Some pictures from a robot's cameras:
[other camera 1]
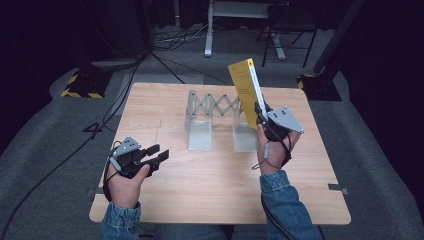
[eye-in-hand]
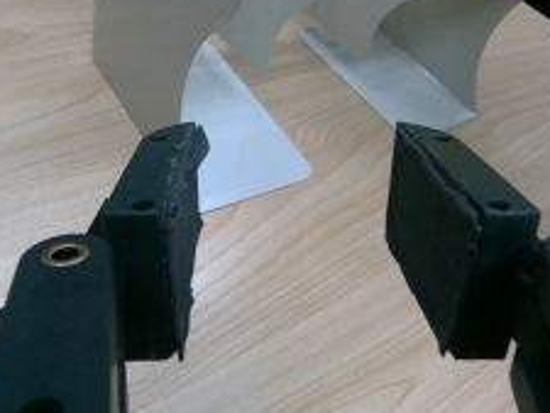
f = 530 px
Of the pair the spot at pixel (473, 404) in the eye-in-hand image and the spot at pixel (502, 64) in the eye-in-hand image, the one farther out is the spot at pixel (502, 64) in the eye-in-hand image.
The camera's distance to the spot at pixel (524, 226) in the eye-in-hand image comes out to 7.7 cm.
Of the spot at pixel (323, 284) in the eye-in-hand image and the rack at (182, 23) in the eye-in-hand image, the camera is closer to the rack at (182, 23) in the eye-in-hand image.
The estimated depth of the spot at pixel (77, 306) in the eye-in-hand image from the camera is 6.5 cm.
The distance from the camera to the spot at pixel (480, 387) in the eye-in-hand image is 25.7 cm.
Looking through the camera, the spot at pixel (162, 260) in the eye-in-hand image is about 8.1 cm away.
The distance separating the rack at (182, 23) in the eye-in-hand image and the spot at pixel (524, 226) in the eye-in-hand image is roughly 18.4 cm.
